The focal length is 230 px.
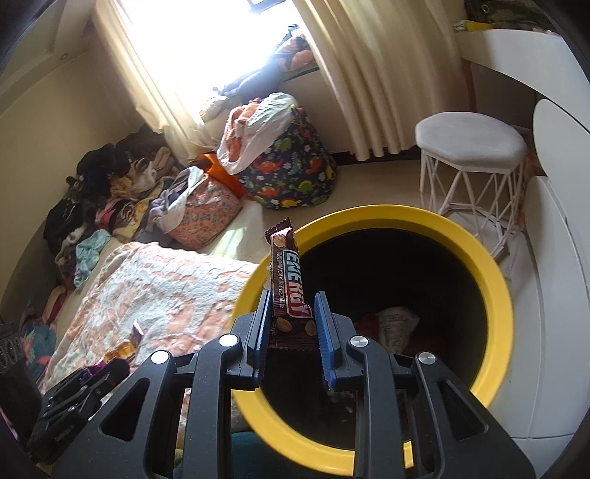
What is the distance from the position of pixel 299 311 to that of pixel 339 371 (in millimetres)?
44

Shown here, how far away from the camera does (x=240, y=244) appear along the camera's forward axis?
4.221ft

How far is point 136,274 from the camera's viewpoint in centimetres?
46.0

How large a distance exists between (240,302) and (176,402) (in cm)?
17.6

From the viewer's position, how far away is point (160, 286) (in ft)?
1.25

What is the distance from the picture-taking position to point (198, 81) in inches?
57.15

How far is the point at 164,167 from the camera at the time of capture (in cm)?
155.0

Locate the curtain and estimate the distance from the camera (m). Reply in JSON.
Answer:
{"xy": [372, 74], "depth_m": 0.759}

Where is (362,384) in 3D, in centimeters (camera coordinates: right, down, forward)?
(2.3, 4.9, 6.3)

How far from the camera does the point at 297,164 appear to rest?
104.5 cm

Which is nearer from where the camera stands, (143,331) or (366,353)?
(366,353)

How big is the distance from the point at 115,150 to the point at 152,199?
530 mm

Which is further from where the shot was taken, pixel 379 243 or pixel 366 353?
pixel 379 243

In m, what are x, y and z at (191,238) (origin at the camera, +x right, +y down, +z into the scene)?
(-0.674, -0.020, 1.385)

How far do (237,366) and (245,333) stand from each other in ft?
0.06

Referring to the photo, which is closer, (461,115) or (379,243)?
(379,243)

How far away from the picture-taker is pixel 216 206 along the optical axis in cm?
140.8

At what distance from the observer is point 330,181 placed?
1209 millimetres

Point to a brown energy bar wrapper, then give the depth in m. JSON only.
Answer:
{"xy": [290, 290], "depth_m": 0.116}
